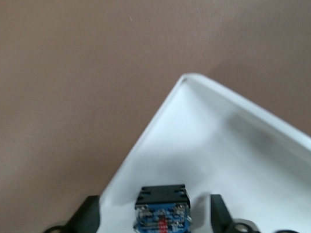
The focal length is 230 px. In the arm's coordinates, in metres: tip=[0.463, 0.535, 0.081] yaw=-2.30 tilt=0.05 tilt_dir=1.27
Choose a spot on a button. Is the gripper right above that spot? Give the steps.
Button: pixel (163, 218)
Where the gripper would land: (154, 201)
Error right in the picture ≈ 0.006 m
Error up in the picture ≈ -0.004 m
Picture right, in the arm's axes = (cos(yaw), sin(yaw)) = (cos(-2.30), sin(-2.30)) = (-0.666, -0.746)
Picture up, in the arm's axes = (-sin(yaw), cos(yaw)) = (0.746, -0.666)
Move = error right × picture right + error up × picture up = 0.006 × (-0.666, -0.746) + (-0.004) × (0.746, -0.666) = (-0.007, -0.002) m
Goal = tip + move = (0.463, 0.535) + (-0.007, -0.002) = (0.456, 0.533) m
Length of the move = √((-0.007)² + (-0.002)²) = 0.007 m
Lined up (within 0.02 m)? 0.007 < 0.02, so yes
